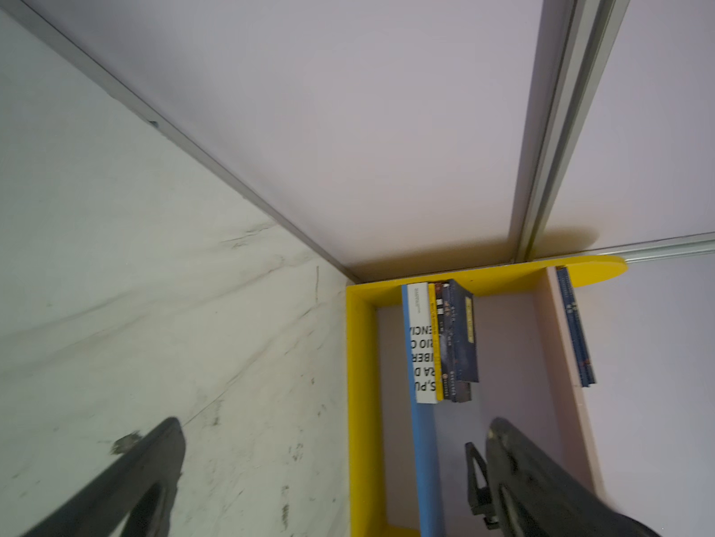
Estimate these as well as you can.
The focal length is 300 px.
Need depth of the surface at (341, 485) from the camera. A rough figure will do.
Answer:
Approximately 56 centimeters.
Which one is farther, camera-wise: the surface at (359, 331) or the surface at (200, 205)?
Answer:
The surface at (359, 331) is further away.
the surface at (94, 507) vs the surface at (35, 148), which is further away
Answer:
That would be the surface at (35, 148).
